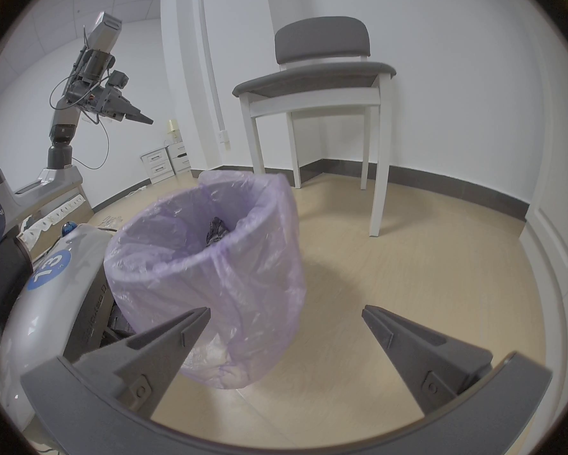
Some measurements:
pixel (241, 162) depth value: 112.3 cm
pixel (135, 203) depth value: 128.8 cm
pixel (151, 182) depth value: 200.2 cm
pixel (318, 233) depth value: 50.7 cm
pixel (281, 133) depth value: 75.4 cm
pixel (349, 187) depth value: 76.6 cm
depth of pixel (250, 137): 41.0 cm
